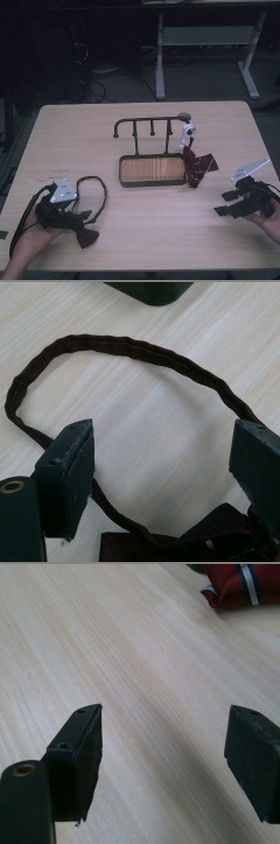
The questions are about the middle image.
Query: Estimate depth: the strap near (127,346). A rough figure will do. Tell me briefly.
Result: 7 inches.
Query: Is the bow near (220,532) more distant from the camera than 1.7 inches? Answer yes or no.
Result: yes
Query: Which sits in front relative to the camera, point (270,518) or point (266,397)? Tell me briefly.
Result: It looks like point (270,518) is nearer.
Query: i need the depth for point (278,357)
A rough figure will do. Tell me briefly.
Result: Roughly 6 inches.
